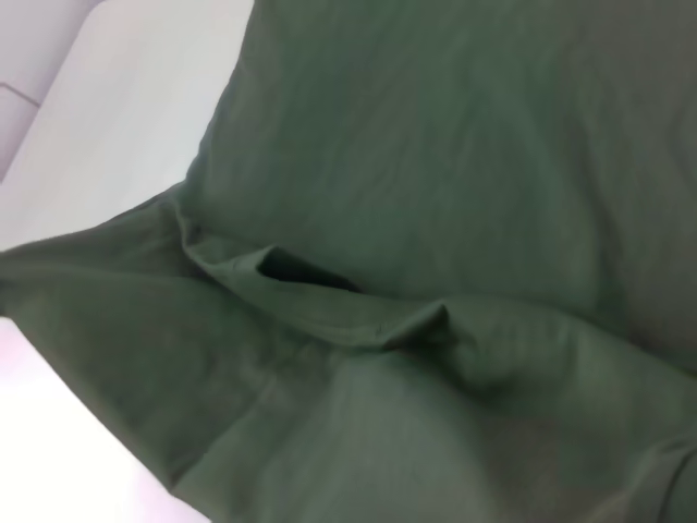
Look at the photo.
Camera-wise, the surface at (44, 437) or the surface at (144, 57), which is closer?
The surface at (44, 437)
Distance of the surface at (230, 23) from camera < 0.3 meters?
Nope
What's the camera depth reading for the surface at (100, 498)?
0.519 meters
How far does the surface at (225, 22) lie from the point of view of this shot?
0.661 meters
